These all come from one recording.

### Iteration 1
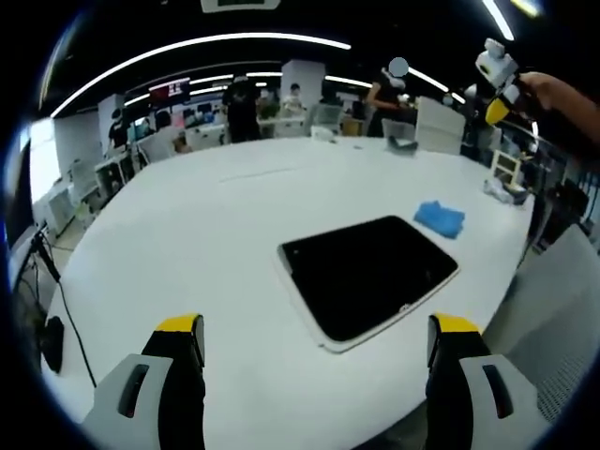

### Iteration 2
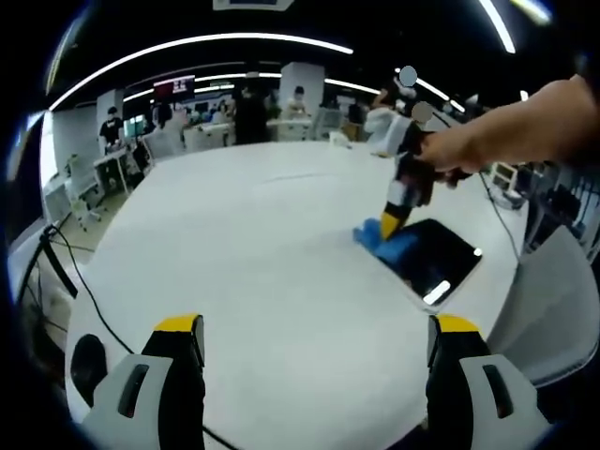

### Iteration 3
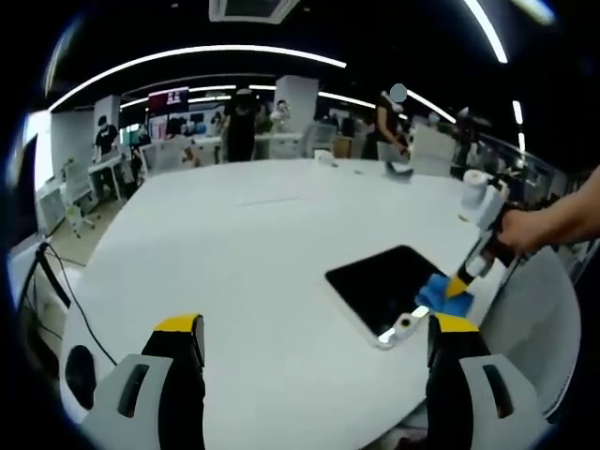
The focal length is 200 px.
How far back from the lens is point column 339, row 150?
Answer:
384.7 cm
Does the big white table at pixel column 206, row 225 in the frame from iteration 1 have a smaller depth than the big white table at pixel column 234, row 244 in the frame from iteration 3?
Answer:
Yes
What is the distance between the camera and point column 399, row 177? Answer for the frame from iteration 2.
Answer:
24.0 cm
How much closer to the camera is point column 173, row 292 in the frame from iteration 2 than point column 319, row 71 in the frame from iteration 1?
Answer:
330.3 cm
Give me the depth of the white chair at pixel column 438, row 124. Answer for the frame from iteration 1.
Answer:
103.4 cm
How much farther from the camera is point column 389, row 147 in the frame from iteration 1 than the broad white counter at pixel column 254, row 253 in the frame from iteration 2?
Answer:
64.7 cm
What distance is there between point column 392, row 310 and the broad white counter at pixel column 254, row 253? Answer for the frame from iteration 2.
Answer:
20.8 cm
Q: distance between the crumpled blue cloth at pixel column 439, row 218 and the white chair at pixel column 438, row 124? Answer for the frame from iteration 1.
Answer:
119.5 cm
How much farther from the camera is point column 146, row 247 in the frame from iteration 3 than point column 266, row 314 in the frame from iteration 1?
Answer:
14.7 cm
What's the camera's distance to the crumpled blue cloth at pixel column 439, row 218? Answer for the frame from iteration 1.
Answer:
33.0 cm
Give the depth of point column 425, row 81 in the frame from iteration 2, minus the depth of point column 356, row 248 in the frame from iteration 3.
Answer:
275.6 cm
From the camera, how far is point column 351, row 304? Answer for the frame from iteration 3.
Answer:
27.4 cm
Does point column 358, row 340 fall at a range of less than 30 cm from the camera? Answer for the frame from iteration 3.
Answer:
Yes
